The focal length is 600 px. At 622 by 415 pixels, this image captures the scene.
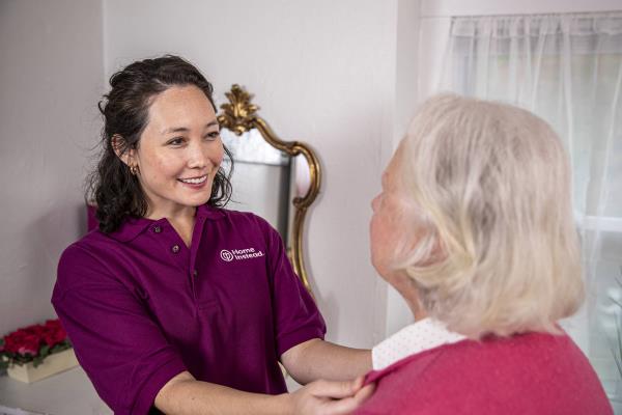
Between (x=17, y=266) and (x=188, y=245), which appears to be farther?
(x=17, y=266)

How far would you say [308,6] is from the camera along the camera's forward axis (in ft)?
6.79

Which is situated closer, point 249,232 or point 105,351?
point 105,351

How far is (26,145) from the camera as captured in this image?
213 cm

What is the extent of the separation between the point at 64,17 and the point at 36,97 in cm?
34

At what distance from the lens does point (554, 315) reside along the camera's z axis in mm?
833

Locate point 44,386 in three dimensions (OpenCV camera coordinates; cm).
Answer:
(-91, 61, 203)

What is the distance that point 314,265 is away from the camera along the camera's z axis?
2164 millimetres

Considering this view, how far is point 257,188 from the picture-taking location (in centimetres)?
222

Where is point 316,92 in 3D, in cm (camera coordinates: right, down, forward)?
(2, -40, 208)

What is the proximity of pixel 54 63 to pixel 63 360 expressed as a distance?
43.1 inches

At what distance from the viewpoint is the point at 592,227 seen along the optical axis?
6.71 feet

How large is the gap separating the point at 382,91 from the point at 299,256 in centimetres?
64

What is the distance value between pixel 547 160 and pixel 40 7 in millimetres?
1994

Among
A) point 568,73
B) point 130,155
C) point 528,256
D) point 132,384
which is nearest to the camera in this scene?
point 528,256

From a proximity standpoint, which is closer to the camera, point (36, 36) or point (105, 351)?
point (105, 351)

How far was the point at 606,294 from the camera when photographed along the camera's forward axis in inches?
81.3

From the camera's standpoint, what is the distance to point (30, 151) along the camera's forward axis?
2.15m

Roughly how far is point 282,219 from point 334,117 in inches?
16.4

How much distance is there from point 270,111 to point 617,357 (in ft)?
4.91

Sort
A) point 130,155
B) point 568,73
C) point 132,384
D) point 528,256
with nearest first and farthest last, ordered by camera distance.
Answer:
point 528,256
point 132,384
point 130,155
point 568,73

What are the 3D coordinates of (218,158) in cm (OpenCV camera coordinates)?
(-21, -11, 137)

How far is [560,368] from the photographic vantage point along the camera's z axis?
805 mm
